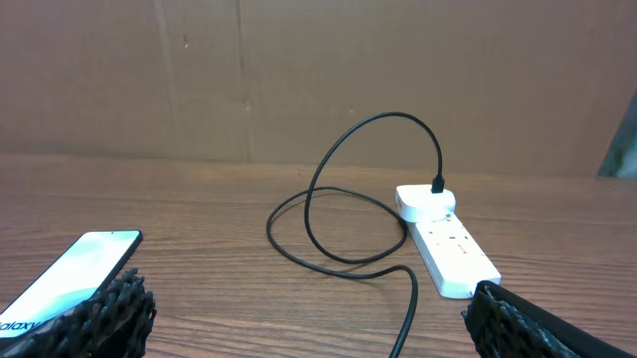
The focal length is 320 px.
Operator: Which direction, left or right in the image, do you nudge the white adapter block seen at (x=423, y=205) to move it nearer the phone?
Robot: Left.
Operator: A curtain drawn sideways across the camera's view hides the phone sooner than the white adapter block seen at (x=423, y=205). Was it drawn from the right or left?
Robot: Left.
